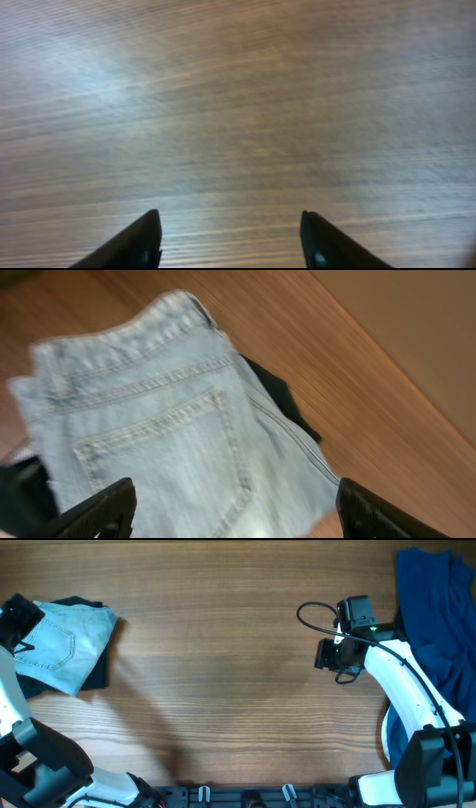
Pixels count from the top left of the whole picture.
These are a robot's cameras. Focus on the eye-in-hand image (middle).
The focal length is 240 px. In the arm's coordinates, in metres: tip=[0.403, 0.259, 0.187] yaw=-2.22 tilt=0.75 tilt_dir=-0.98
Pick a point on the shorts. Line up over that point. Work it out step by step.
Shorts: at (164, 441)
Spot straight below the gripper: (189, 473)
Error right in the image ≈ -0.030 m
Error up in the image ≈ 0.035 m
Image right, in the arm's axes = (cos(yaw), sin(yaw)) = (cos(-2.22), sin(-2.22)) = (-0.605, -0.797)
Image up, in the arm's axes = (-sin(yaw), cos(yaw)) = (0.797, -0.605)
Move = error right · image right + error up · image up = -0.030 · (-0.605, -0.797) + 0.035 · (0.797, -0.605) = (0.046, 0.003) m
Target = tip + move = (0.403, 0.259) + (0.046, 0.003) = (0.449, 0.262) m
Length of the move = √(0.046² + 0.003²) = 0.046 m
Lined up to begin with (within 0.02 m)? 0.046 ≥ 0.02, so no
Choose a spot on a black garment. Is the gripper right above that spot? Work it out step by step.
Black garment: at (279, 396)
Spot straight below the gripper: (189, 473)
Error right in the image ≈ 0.119 m
Error up in the image ≈ 0.103 m
Image right, in the arm's axes = (cos(yaw), sin(yaw)) = (cos(-2.22), sin(-2.22)) = (-0.605, -0.797)
Image up, in the arm's axes = (-sin(yaw), cos(yaw)) = (0.797, -0.605)
Move = error right · image right + error up · image up = 0.119 · (-0.605, -0.797) + 0.103 · (0.797, -0.605) = (0.010, -0.157) m
Target = tip + move = (0.403, 0.259) + (0.010, -0.157) = (0.413, 0.102) m
Length of the move = √(0.010² + (-0.157)²) = 0.157 m
Lined up (within 0.02 m)? 0.157 ≥ 0.02, so no
